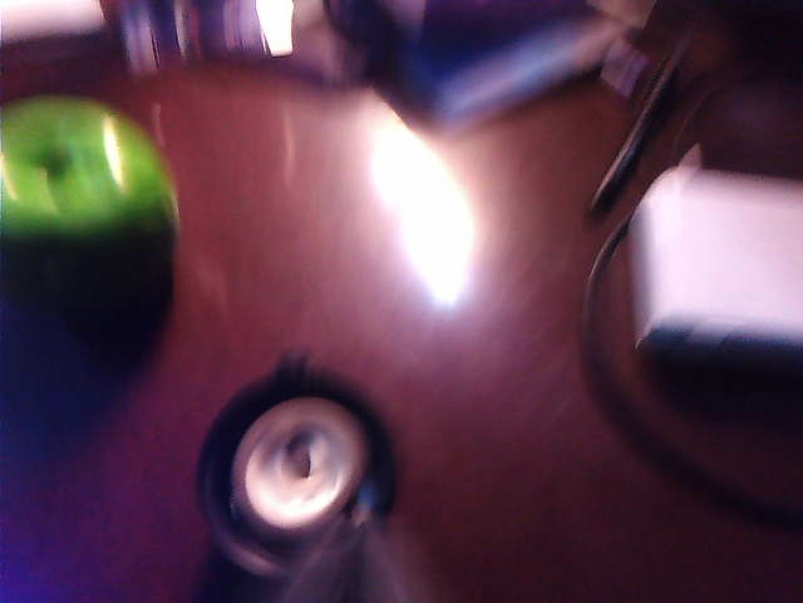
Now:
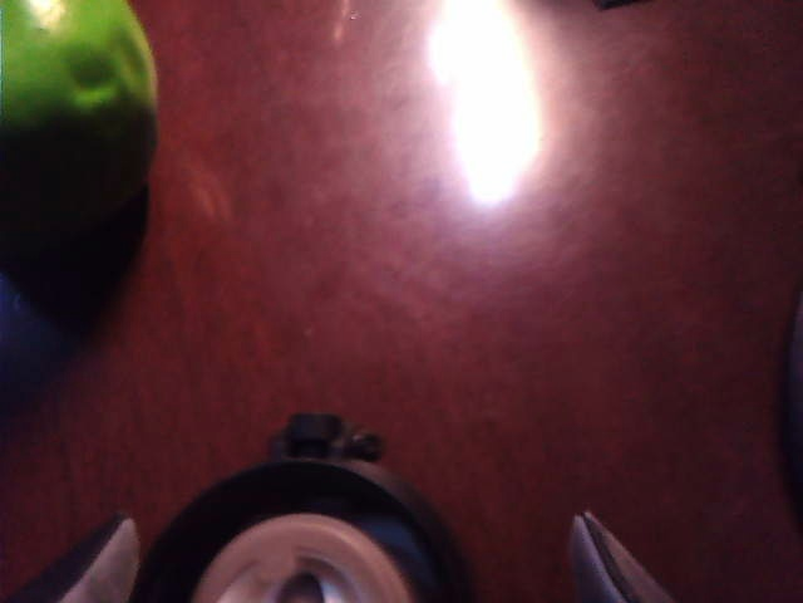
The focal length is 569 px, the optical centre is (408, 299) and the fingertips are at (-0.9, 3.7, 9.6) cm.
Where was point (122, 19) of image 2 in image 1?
[156, 176]
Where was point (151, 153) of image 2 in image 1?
[171, 256]
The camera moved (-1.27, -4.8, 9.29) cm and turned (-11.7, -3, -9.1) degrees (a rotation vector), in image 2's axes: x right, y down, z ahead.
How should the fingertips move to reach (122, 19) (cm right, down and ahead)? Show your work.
Match in image 1: (156, 176)
Lens distortion: small
Corrected for the turn = (156, 176) rotated by (11.7, 3, 9.1) degrees = (207, 12)
Shift in x = 207 - 122 = 85 px
Pixels from centre = 207 - 408 = -201 px
Depth = (focal length · move right - pixels from centre · move ahead) / shift = (569 · (-1.27) - (-201) · 9.29) / 85 = (-722.63 - (-1867.29)) / 85 = 1144.66 / 85 = 13.5 cm
Right of the camera = (x - centre x) · depth / focal length = (122 - 408) · 13.5 / 569 = -6.8 cm
Down from the camera = (y - centre y) · depth / focal length = (19 - 299) · 13.5 / 569 = -6.6 cm
From the fingertips = (right, down, depth) - fingertips = (-6.8, -6.6, 13.5) - (-0.9, 3.7, 9.6) = (-5.9, -10.3, 3.9) cm
Would closing now pinch that exact spot? no
